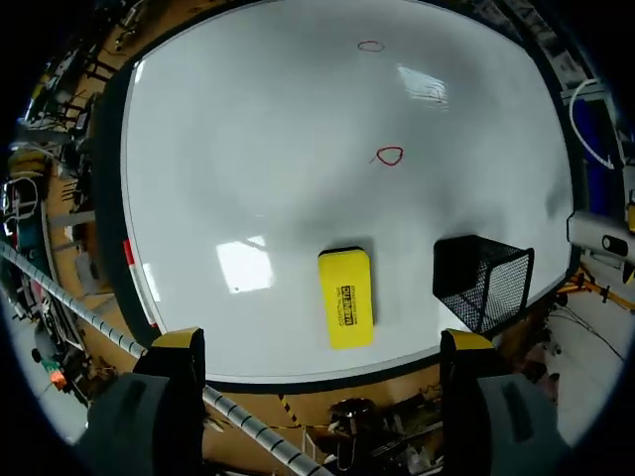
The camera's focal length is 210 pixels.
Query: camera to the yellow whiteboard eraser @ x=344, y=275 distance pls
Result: 196mm.
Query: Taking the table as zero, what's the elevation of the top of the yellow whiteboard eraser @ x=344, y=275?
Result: 26mm.
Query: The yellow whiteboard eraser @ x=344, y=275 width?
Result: 46mm.
